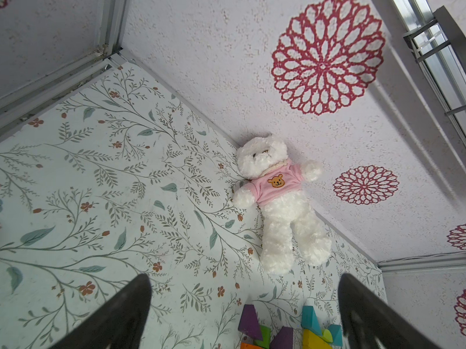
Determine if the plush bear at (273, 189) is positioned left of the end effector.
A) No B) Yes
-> A) No
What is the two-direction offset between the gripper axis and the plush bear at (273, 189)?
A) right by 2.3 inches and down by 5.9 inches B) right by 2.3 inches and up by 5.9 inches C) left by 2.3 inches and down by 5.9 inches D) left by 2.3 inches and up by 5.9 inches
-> A) right by 2.3 inches and down by 5.9 inches
